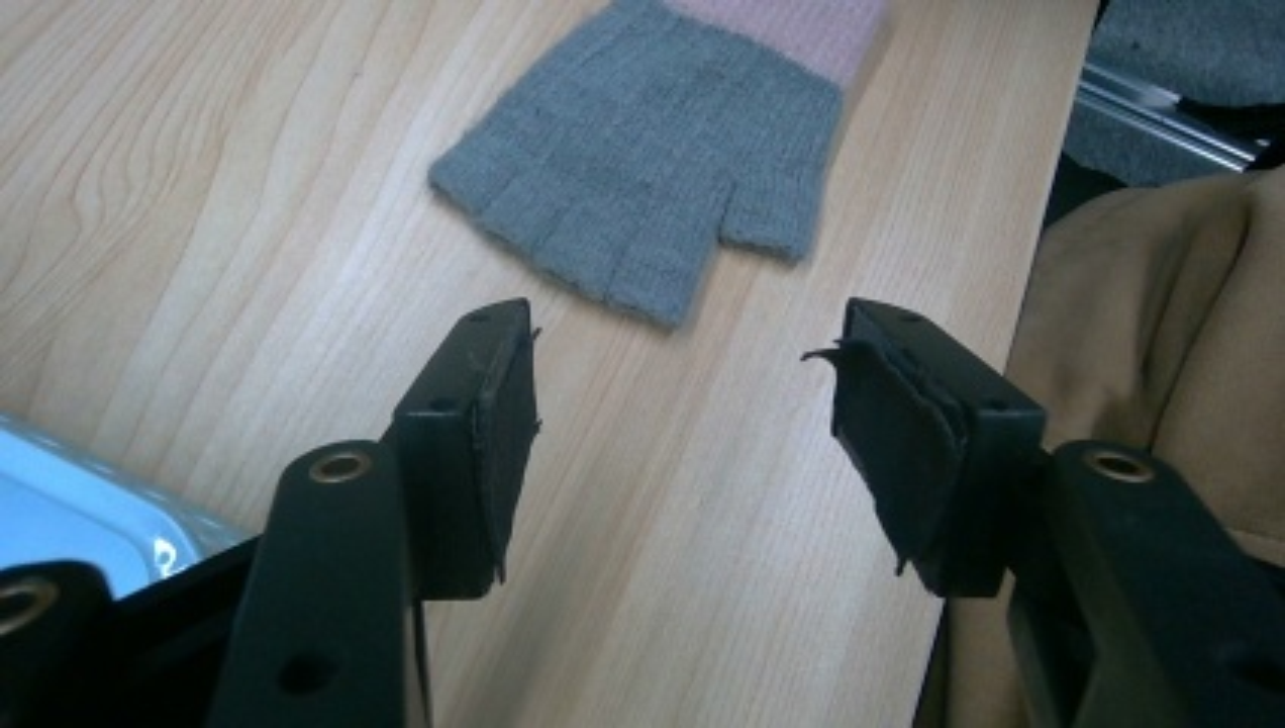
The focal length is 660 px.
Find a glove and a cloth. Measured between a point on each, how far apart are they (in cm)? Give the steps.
Glove: pixel (650, 150), depth ≈ 21.8 cm
Cloth: pixel (1150, 344), depth ≈ 21.2 cm
Gap across the image ≈ 17.5 cm
Depth gap = 21.8 - 21.2 = 0.6 cm
Distance = √(gap across the image² + depth gap²) = √(17.5² + 0.6²) = 17.5 cm
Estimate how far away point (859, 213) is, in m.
0.220
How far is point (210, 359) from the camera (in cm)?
18.7
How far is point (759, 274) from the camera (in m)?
0.210
